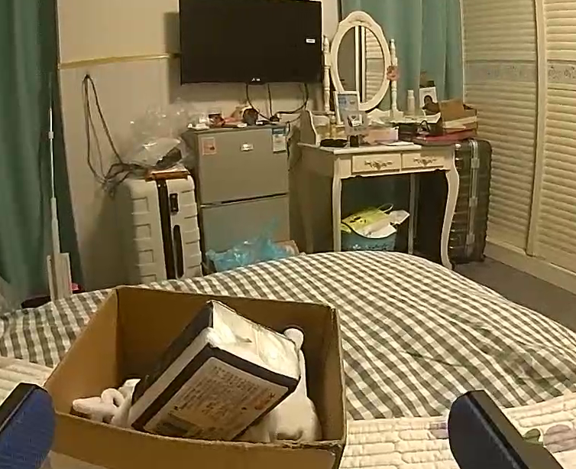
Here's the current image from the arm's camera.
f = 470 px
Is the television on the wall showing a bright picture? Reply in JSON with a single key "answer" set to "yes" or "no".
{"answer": "no"}

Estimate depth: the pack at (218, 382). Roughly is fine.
309mm

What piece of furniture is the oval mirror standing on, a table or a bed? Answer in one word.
Table

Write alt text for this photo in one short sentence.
An open cardboard box with items inside sits on a bed in a bedroom with a checked cover, a small fridge and a dressing table.

